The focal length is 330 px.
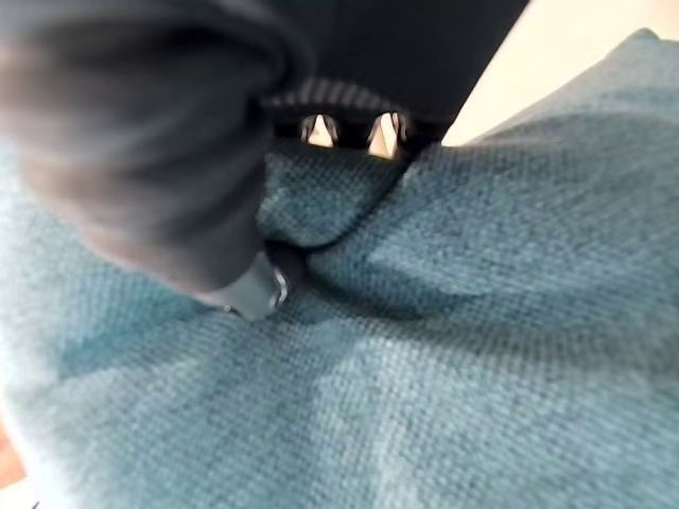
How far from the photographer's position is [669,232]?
85mm

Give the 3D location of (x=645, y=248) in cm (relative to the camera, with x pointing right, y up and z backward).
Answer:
(8.1, 0.6, -8.4)

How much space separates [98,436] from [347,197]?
97 mm

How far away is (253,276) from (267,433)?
0.146ft

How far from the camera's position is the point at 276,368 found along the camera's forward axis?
0.099m

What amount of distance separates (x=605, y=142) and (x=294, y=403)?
124 millimetres

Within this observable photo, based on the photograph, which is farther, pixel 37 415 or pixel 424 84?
pixel 37 415

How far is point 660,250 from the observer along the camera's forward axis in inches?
3.29

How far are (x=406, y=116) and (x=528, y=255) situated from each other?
0.161ft

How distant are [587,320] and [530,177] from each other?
0.135 ft

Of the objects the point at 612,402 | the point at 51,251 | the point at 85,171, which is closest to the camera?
the point at 85,171

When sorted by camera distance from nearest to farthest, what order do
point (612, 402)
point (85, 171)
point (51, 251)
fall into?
point (85, 171) → point (612, 402) → point (51, 251)

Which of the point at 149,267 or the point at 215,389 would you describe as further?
the point at 215,389

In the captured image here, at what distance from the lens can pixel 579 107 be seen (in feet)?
0.392

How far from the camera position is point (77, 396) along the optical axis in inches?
3.99

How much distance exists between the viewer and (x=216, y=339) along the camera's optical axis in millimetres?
101

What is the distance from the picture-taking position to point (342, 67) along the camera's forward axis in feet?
0.200

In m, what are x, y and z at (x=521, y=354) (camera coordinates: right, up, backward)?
(0.050, -0.021, -0.085)

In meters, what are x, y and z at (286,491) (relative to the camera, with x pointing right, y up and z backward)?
(-0.010, -0.058, -0.088)

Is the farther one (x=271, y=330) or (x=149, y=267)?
(x=271, y=330)

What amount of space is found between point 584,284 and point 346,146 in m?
0.074

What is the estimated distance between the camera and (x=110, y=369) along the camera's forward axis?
0.103 meters

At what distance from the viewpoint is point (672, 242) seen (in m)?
0.084
